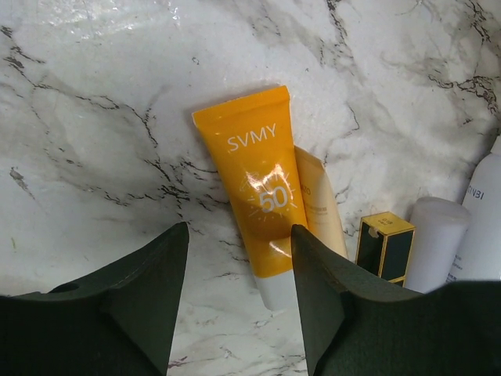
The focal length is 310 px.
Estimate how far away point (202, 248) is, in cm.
16.5
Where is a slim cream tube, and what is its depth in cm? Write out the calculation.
Position in the image: (321, 204)
Endpoints: (304, 205), (334, 199)
Size in the image = √((334 − 304)² + (205 − 199)²) = 31 px
True size ≈ 1.5 cm
Distance = focal length × true size ÷ size in the image = 310 × 1.5 ÷ 31 = 15.0 cm
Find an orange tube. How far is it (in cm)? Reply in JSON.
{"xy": [254, 196], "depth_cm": 14.3}
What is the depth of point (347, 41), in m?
0.149
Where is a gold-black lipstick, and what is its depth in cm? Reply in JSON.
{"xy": [385, 247], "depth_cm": 17.9}
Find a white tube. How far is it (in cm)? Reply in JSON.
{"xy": [438, 243], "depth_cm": 18.8}
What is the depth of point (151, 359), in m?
0.094
